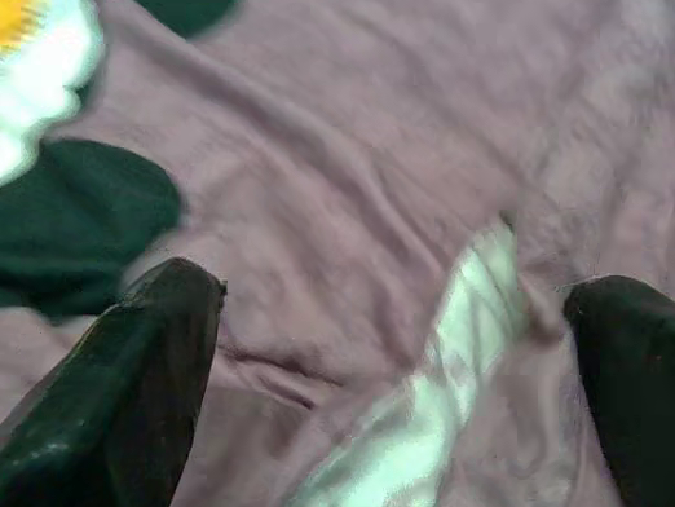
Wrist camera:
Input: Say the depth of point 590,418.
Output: 3.2in
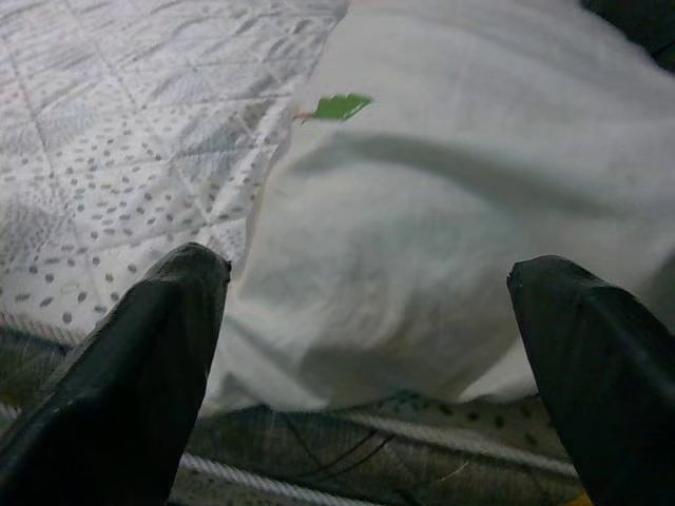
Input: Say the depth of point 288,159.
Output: 10.1in
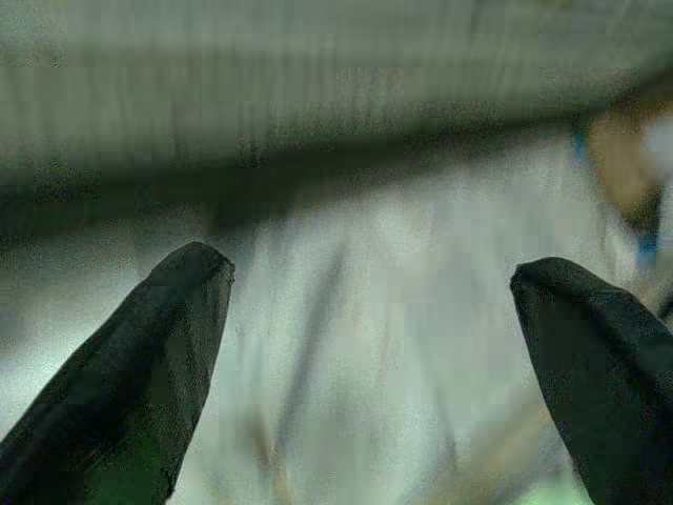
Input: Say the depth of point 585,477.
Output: 3.0in
